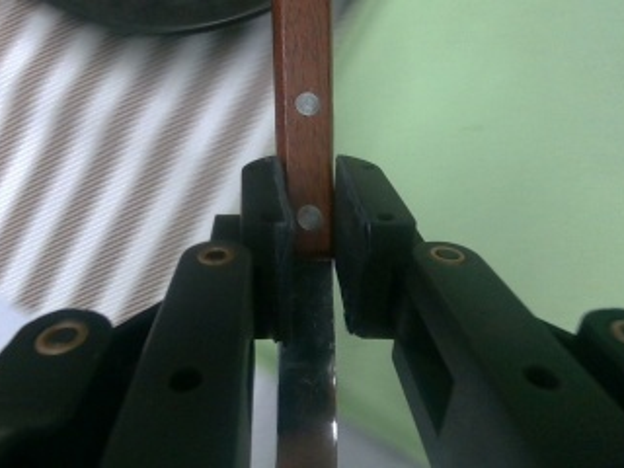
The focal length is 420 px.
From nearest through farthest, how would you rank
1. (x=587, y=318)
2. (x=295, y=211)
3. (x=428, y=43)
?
(x=587, y=318) → (x=295, y=211) → (x=428, y=43)

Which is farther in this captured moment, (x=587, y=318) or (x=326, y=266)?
(x=326, y=266)

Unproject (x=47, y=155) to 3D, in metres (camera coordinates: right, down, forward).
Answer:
(-0.118, -0.035, 0.179)

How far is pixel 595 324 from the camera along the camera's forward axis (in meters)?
0.07

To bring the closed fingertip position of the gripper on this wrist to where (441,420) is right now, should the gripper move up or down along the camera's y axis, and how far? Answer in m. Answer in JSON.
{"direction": "down", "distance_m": 0.035}

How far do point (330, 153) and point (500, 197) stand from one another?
104 mm

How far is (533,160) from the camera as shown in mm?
174

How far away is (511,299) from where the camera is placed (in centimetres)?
7.1

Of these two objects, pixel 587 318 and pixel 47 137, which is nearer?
pixel 587 318

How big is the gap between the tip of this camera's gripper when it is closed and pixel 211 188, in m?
0.08

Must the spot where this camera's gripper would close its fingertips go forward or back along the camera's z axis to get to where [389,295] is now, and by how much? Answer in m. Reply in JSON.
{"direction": "back", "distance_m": 0.020}

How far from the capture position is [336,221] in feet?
0.33

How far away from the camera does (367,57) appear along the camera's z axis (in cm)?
17.3

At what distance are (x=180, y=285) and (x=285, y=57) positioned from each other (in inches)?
2.22

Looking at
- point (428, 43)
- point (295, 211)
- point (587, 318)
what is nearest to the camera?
point (587, 318)

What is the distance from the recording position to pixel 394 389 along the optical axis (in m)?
0.18

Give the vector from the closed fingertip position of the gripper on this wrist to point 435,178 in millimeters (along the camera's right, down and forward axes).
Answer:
(53, -18, 67)

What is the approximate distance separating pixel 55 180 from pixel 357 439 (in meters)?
0.17

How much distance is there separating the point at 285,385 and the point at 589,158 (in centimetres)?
15.2

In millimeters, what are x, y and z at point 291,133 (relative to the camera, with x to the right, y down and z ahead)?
(-5, -23, 97)

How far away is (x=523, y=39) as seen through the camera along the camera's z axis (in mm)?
172

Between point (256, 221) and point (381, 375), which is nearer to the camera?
point (256, 221)

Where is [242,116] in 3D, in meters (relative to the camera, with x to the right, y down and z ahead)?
(-0.030, -0.050, 0.178)

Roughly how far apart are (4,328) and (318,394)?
164mm

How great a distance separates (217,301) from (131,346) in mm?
17

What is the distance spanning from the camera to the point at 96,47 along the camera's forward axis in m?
0.18

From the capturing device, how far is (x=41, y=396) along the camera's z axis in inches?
1.98
